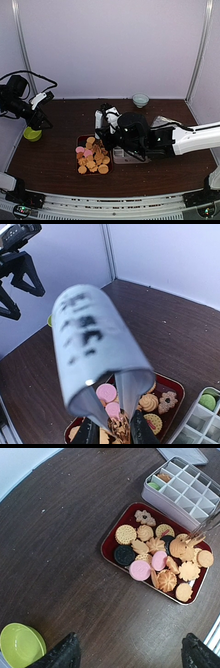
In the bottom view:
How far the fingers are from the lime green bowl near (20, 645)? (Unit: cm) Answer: 32.5
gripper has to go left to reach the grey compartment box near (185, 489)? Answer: No
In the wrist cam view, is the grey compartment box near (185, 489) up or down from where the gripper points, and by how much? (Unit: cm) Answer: up 11.6
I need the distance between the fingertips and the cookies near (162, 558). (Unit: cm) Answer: 25.2
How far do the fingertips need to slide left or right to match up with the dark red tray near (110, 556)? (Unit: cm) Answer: left 4.6
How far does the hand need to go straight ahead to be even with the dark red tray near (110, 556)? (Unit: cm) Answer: 24.4
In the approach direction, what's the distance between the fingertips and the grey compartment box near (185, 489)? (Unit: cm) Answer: 35.2
